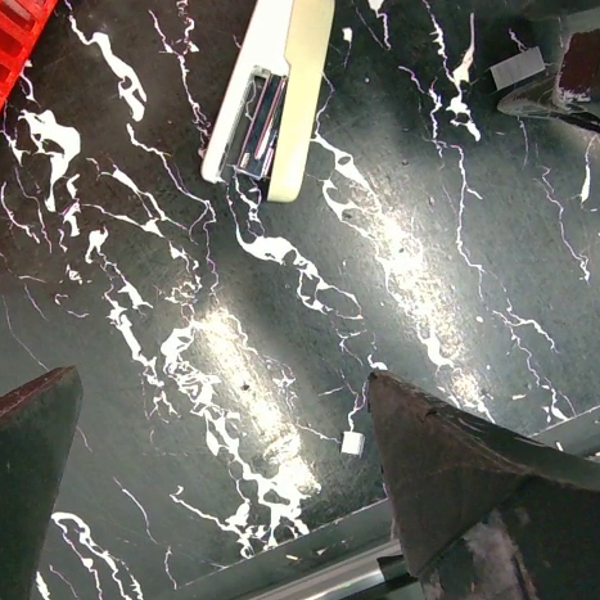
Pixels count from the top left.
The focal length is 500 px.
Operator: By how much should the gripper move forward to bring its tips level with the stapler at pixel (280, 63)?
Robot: 175 millimetres
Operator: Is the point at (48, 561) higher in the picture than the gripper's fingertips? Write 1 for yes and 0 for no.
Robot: 0
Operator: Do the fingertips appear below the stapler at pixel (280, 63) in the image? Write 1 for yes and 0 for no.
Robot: 1
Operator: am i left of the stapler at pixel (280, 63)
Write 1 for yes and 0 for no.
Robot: 1
